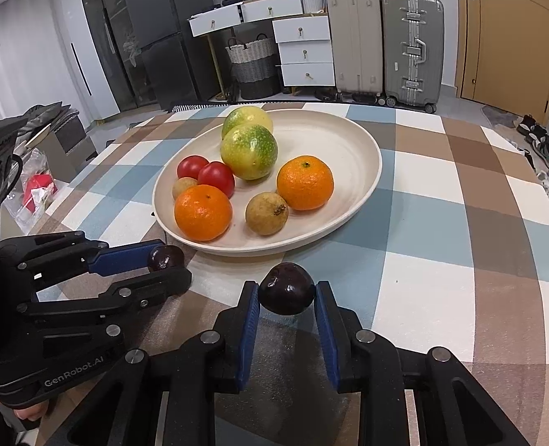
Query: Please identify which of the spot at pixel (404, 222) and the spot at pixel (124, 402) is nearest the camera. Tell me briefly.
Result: The spot at pixel (124, 402) is closer to the camera.
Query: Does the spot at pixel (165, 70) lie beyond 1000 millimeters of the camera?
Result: Yes.
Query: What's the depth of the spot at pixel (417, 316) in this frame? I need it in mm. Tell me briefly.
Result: Its depth is about 141 millimeters.
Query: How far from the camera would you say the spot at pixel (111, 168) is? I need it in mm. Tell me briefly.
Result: Depth: 392 millimeters.
